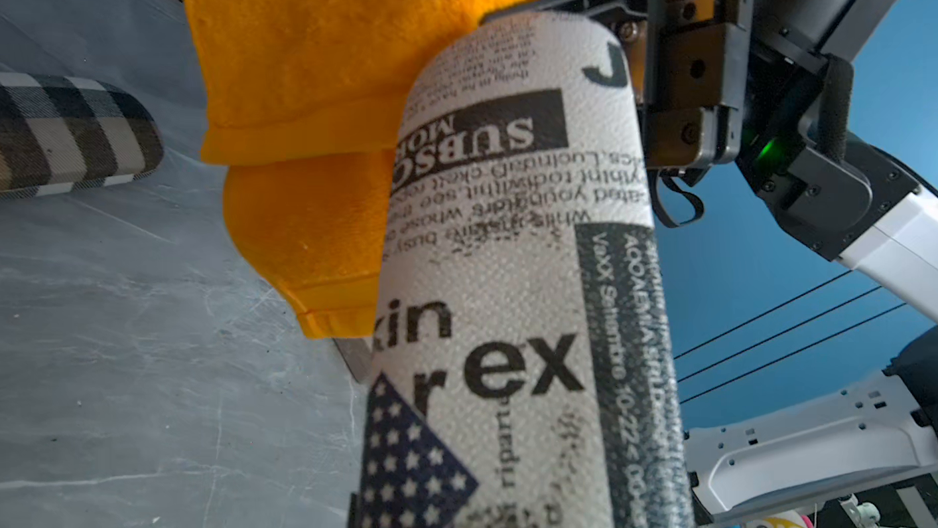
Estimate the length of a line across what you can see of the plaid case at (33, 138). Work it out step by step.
Physical span ≈ 6.6 cm
Edge pixels: (33, 74), (33, 196)
Apparent span = 196 - 74 = 122 px
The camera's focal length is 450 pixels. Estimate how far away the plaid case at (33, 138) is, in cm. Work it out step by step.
Depth = focal length · physical span / apparent span = 450 · 6.6 / 122 = 24.3 cm
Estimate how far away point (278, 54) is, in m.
0.14
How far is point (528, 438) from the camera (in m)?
0.07
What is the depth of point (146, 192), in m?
0.31
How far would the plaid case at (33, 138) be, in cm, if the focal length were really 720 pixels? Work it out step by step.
Depth = focal length · physical span / apparent span = 720 · 6.6 / 122 = 39.0 cm
